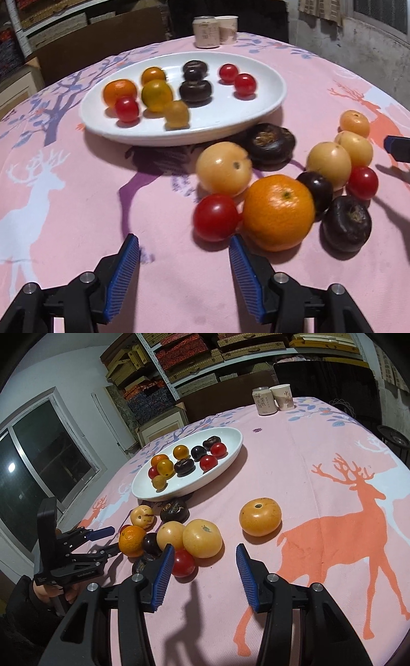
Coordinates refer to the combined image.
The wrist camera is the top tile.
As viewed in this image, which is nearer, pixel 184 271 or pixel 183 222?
pixel 184 271

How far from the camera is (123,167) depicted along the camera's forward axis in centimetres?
17.8

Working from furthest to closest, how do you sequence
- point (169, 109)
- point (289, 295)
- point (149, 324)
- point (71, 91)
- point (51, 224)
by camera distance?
1. point (71, 91)
2. point (169, 109)
3. point (51, 224)
4. point (149, 324)
5. point (289, 295)

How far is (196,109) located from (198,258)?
0.166 m

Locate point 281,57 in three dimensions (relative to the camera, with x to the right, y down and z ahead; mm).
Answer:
(183, -256, 405)

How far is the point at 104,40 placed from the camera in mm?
974

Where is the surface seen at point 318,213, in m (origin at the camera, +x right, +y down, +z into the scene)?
(0.082, 0.031, 0.127)

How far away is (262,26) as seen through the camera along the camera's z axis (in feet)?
4.141

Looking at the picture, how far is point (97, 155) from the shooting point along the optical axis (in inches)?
7.59

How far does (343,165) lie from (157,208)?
0.488ft

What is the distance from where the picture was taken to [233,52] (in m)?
0.439

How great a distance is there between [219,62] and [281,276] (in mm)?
328

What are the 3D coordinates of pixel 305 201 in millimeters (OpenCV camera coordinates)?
(58, 18, 105)

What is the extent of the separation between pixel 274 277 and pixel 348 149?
0.453ft

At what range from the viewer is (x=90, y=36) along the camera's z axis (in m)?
0.916

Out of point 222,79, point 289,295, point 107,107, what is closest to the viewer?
point 289,295

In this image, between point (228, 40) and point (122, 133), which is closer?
point (122, 133)

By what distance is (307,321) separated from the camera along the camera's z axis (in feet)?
0.276

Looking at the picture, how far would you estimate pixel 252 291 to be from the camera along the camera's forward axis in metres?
0.072

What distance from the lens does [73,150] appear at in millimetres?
204

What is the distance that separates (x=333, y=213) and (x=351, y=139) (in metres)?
0.082

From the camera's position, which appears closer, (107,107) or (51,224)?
(51,224)
